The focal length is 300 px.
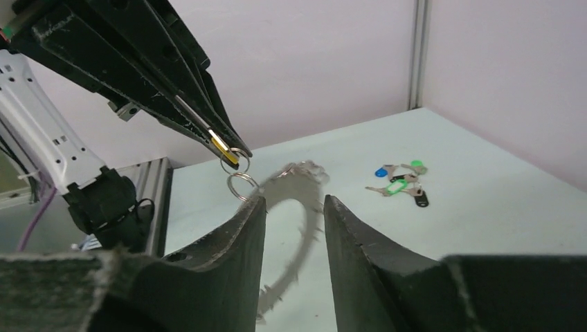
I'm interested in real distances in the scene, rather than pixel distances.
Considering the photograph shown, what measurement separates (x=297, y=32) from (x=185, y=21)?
10.08 inches

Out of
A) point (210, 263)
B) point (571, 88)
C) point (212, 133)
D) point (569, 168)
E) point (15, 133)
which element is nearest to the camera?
point (210, 263)

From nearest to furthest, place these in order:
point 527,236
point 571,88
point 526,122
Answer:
point 527,236
point 571,88
point 526,122

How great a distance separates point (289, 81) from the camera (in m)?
0.770

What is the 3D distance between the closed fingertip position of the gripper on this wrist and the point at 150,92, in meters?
0.102

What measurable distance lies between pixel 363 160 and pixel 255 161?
0.824 feet

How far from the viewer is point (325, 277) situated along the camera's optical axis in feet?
1.386

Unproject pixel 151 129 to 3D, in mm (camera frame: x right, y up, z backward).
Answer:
(-363, 94, -744)

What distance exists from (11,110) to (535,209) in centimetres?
77.3

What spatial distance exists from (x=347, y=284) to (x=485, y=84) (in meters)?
0.712

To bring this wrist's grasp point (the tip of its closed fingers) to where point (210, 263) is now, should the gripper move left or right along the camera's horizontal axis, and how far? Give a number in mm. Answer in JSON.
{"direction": "left", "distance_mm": 19}

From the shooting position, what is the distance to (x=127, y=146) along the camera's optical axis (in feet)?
2.462

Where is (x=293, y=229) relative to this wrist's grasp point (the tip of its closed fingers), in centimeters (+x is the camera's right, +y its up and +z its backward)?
(-0.4, -9.0, -36.0)

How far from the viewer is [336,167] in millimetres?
649

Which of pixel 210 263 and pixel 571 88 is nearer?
pixel 210 263

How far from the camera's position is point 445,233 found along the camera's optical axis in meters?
0.460

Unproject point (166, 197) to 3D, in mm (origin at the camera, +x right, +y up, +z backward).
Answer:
(-280, -65, -642)

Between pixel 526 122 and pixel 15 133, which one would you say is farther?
pixel 15 133

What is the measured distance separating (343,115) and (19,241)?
79.3 centimetres

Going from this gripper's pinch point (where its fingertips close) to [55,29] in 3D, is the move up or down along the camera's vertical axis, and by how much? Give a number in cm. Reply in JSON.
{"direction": "up", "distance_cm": 7.8}

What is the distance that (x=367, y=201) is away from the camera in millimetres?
544

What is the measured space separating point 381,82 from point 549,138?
0.421 metres

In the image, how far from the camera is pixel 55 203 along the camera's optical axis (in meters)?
0.670

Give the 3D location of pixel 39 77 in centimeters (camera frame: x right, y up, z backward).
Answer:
(-54.8, 19.1, -62.9)

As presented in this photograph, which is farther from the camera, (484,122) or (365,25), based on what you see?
(365,25)

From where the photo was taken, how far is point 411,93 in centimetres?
87.3

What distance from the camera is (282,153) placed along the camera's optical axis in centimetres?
72.9
